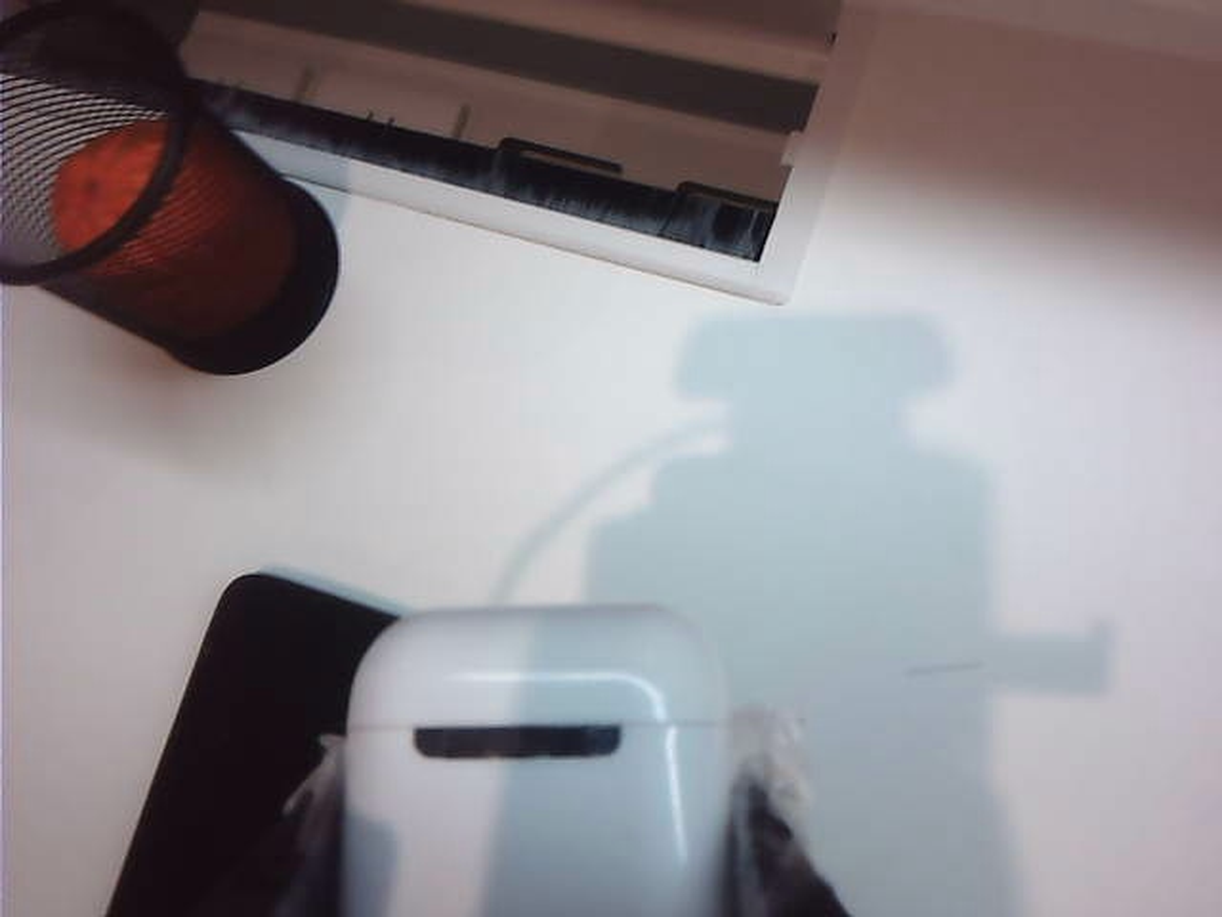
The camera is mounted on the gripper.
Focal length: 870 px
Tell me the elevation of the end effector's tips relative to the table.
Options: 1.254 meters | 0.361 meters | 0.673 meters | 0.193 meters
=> 0.193 meters
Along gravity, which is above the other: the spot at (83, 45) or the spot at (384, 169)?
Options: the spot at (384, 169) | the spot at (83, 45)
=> the spot at (83, 45)
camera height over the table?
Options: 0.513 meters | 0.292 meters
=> 0.292 meters
